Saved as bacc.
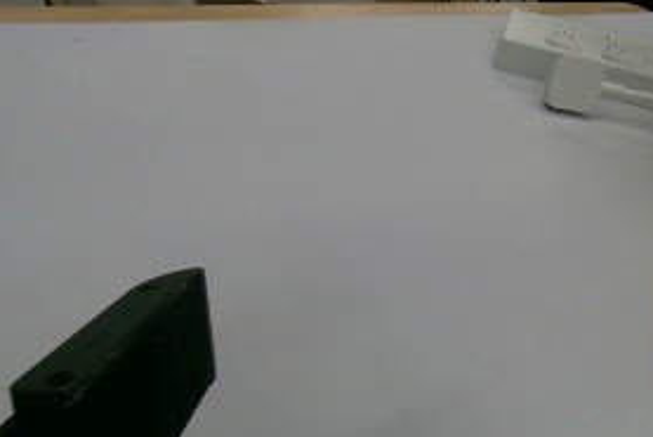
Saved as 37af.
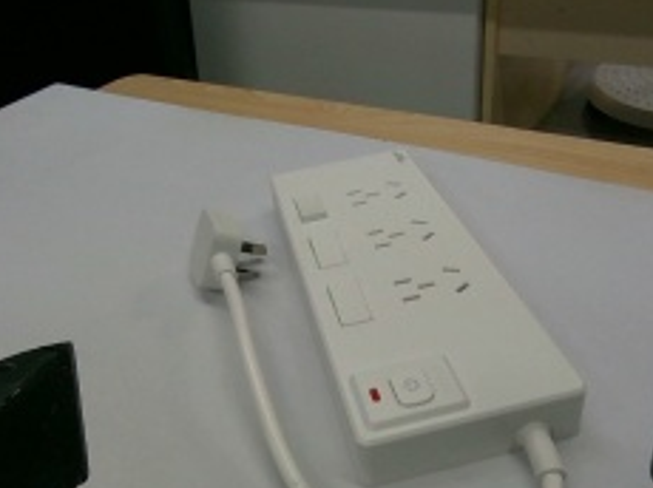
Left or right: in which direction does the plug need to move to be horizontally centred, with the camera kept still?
Right

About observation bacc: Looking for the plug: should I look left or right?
Right

